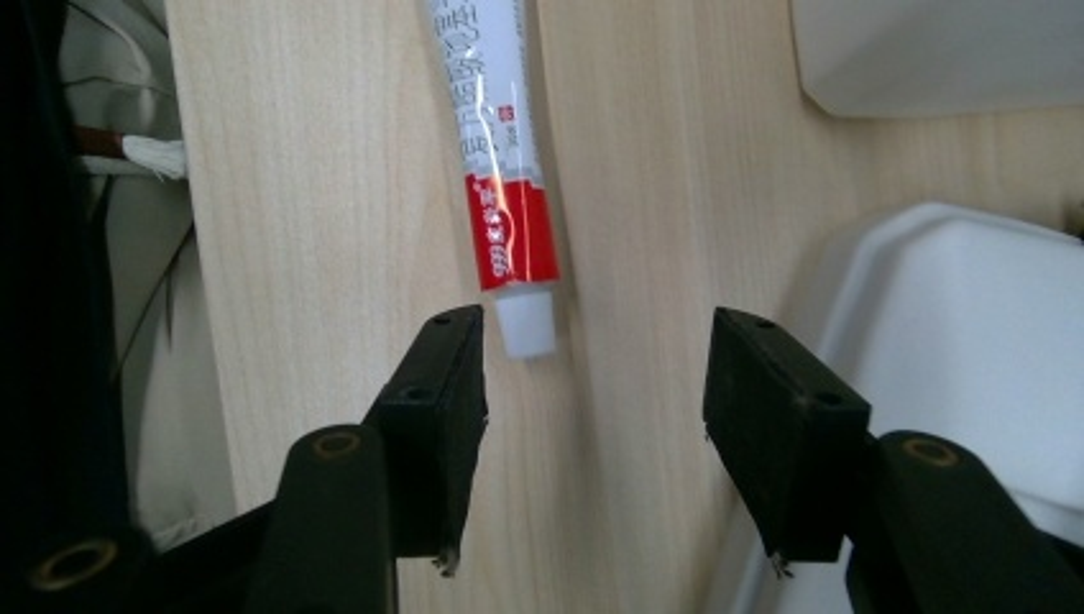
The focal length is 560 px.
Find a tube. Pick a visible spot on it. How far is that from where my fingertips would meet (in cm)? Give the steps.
Where the fingertips would meet: at (585, 339), depth ~ 11.2 cm
Tube: at (494, 180), depth ~ 13.8 cm
Forward = object depth - fingertip depth = 13.8 - 11.2 = 2.6 cm
Right of the fingertips ~ -2.0 cm
Down from the fingertips ~ -3.8 cm
Total distance = sqrt(forward**2 + right**2 + down**2) = sqrt(2.6**2 + (-2.0)**2 + (-3.8)**2) = 5.0 cm
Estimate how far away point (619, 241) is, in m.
0.158
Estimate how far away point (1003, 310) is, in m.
0.131
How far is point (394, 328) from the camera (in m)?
0.158
